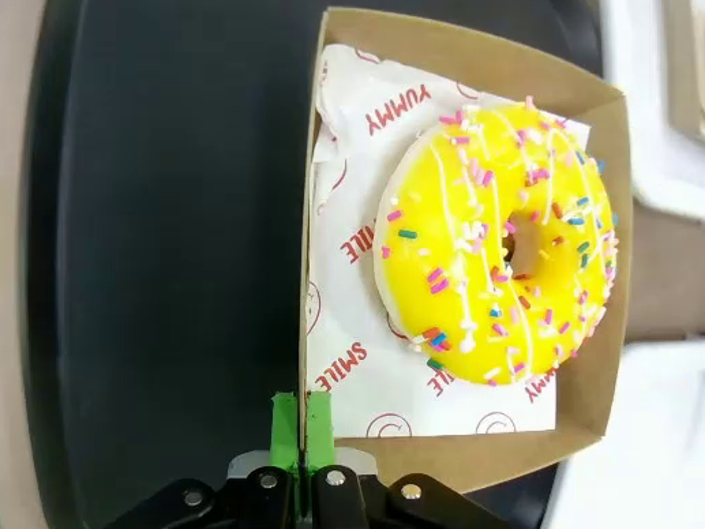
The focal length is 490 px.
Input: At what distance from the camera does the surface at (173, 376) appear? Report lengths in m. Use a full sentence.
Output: The camera is separated from the surface at (173, 376) by 0.201 meters.
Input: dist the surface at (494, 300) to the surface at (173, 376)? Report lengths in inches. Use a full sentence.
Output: Between the surface at (494, 300) and the surface at (173, 376), the distance is 5.5 inches.
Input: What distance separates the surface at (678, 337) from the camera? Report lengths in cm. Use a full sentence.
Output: The depth of the surface at (678, 337) is 28.8 centimeters.
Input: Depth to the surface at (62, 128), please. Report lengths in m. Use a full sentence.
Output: The surface at (62, 128) appears at a camera distance of 0.176 meters.
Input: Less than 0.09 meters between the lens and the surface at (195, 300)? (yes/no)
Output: no
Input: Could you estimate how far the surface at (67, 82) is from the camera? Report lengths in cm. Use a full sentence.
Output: The surface at (67, 82) is at a depth of 17.6 centimeters.
